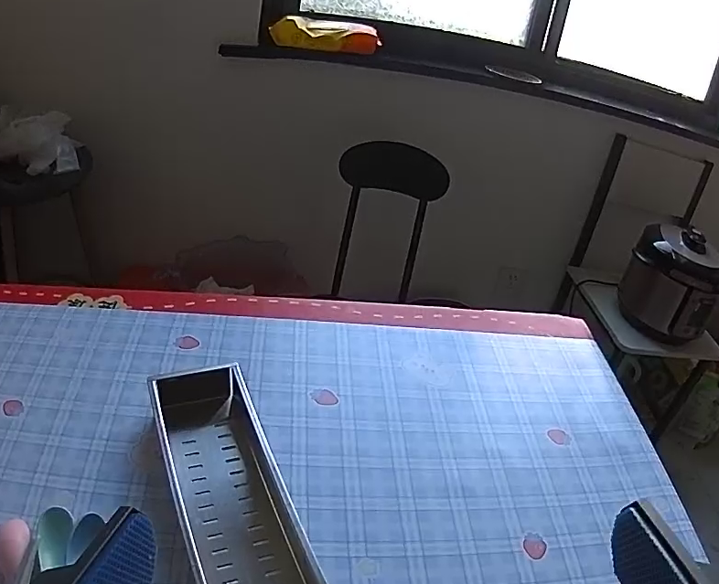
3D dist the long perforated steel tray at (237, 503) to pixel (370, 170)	0.90 m
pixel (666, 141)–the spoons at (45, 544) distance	1.66 m
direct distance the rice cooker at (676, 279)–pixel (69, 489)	1.33 m
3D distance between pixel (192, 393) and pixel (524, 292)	1.29 m
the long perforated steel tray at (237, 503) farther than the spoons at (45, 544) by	0.09 m
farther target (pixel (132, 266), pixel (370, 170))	Pixel (132, 266)
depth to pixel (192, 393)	0.57 m
